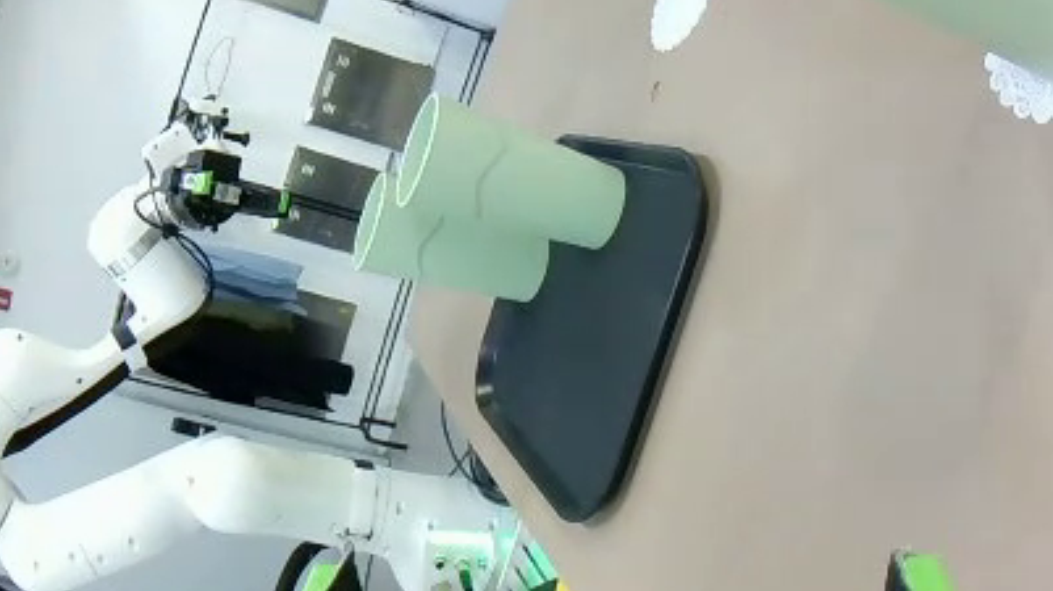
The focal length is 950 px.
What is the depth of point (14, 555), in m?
0.905
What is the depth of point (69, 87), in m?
3.742
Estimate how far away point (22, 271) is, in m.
3.788
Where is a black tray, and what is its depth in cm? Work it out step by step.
Position in the image: (576, 358)
Opposite edges: (533, 477), (643, 146)
Size in pixels = sqrt((643 - 533)^2 + (477 - 146)^2) = 349 px
Physical size ≈ 26.3 cm
Distance = focal length * physical size / size in pixels = 950 * 26.3 / 349 = 71.6 cm
